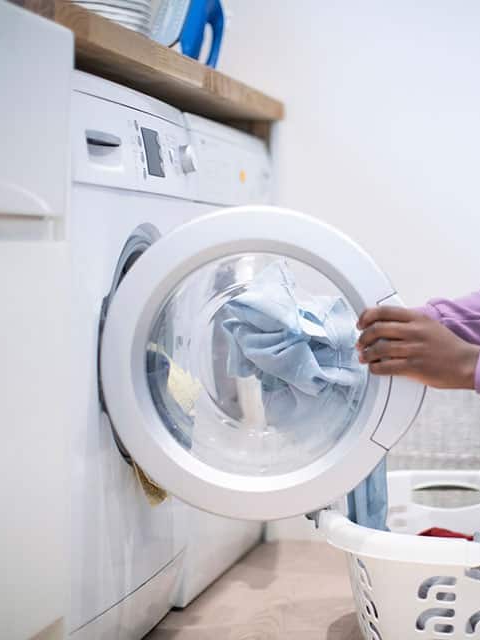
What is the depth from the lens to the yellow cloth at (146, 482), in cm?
146.2
